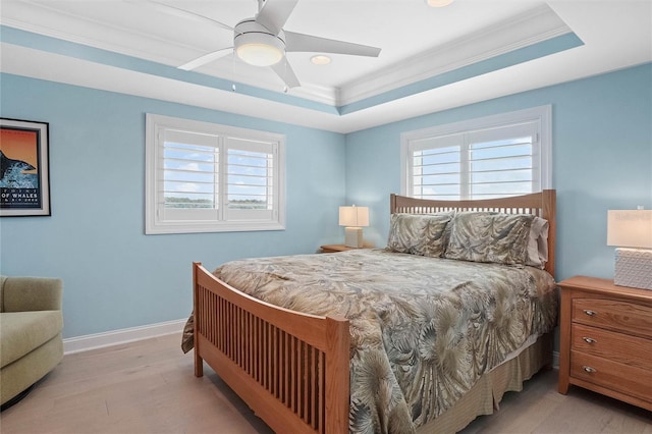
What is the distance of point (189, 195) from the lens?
3.75m

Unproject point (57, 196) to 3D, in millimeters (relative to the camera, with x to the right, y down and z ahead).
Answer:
(-2312, -180, 3053)

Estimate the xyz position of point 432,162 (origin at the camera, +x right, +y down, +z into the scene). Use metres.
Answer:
(1.19, -0.61, 3.97)

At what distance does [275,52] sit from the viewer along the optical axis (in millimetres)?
1942

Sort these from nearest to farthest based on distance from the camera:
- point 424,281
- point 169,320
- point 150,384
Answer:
point 424,281
point 150,384
point 169,320

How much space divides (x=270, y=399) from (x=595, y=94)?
3.22 meters

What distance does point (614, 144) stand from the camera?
269cm

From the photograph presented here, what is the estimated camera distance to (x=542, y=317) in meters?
2.59

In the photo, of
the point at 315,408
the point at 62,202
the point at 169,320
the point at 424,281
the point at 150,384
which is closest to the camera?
the point at 315,408

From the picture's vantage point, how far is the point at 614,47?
7.58 ft

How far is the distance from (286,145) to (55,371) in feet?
10.4

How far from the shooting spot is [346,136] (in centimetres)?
510

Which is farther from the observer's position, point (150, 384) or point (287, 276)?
point (150, 384)

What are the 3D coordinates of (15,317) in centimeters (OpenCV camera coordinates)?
(-210, 68, 240)

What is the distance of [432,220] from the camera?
3361mm

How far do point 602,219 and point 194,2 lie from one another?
340cm

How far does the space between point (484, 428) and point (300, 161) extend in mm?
3471

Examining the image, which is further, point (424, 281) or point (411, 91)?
point (411, 91)

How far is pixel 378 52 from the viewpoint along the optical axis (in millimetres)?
2160

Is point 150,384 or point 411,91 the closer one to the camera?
point 150,384

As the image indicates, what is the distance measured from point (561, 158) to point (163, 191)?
3.69m

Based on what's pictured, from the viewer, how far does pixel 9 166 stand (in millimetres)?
2850

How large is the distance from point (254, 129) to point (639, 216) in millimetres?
3602
